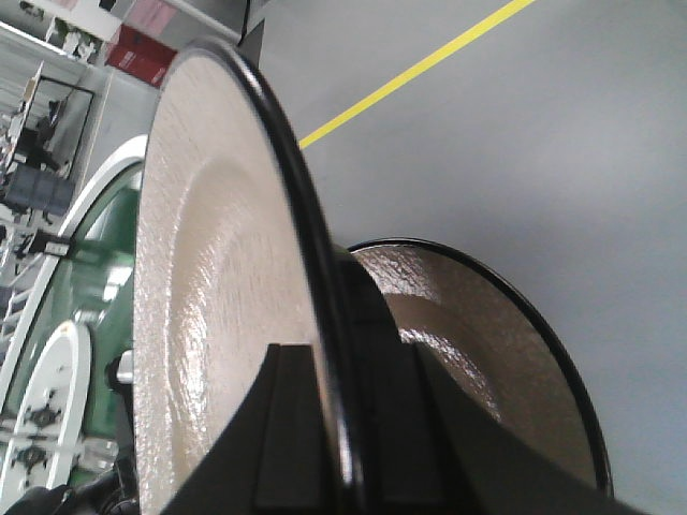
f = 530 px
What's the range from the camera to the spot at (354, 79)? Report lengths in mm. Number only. 2214
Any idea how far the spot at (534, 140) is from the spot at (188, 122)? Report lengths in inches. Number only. 55.0
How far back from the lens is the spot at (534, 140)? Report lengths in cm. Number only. 144.4
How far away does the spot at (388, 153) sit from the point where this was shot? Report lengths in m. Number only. 1.894
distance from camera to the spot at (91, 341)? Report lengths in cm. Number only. 154.5
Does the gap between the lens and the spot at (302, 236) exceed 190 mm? No
